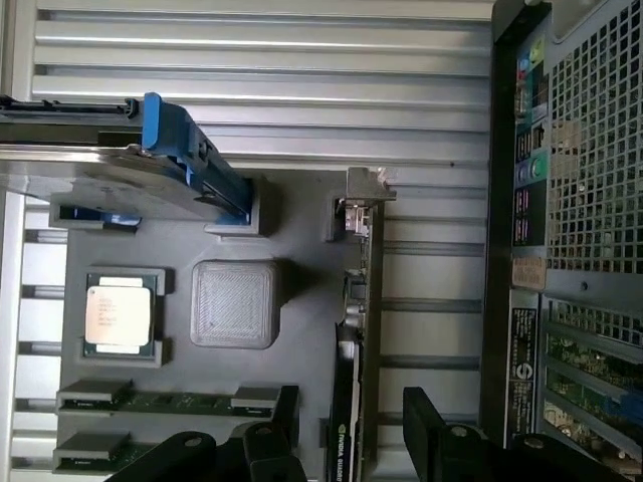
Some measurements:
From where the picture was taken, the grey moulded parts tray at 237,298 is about 129 millimeters away.
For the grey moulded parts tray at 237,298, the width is 29 millimeters.
